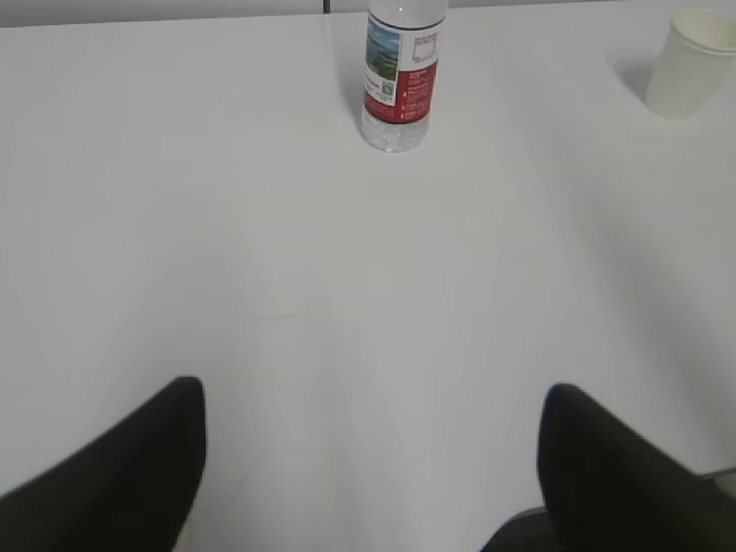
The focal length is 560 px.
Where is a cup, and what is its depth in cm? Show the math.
Pixel: (690, 64)
Edge pixels: (662, 54), (724, 76)
Span in the image = √((724 − 662)² + (76 − 54)²) = 66 px
Physical span ≈ 5.8 cm
Depth = focal length × physical span / span in the image = 560 × 5.8 / 66 = 49.2 cm
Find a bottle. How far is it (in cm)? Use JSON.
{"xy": [401, 82], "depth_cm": 46.3}
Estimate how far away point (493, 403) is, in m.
0.359
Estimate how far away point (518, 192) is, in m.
0.486
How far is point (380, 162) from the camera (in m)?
0.505
